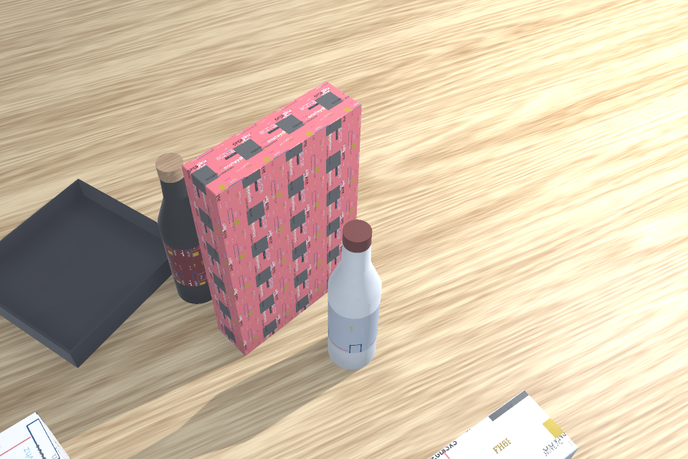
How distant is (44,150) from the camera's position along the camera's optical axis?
3.596 feet

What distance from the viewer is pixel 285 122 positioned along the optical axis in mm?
706

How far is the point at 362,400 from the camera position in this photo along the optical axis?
2.715 ft

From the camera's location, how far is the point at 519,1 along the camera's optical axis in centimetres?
139.7

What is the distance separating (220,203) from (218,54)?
691 millimetres

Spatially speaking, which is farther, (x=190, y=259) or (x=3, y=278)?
(x=3, y=278)

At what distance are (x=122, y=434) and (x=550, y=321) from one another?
1.799 ft

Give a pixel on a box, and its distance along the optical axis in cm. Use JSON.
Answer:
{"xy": [276, 211], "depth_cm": 72.7}

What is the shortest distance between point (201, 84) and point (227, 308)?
1.777 ft

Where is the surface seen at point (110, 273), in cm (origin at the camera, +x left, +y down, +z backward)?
(31.7, 6.0, -93.9)

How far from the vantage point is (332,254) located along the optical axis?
87.6 cm

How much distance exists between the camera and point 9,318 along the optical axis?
0.880 meters

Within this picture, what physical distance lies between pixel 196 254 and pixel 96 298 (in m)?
0.176

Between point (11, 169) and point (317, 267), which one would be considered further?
point (11, 169)

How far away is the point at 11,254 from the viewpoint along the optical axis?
95.5cm

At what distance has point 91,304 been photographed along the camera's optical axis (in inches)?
35.67

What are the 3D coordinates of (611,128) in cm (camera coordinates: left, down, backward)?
(-44.6, -16.8, -115.1)

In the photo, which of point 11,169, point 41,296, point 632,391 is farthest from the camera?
point 11,169
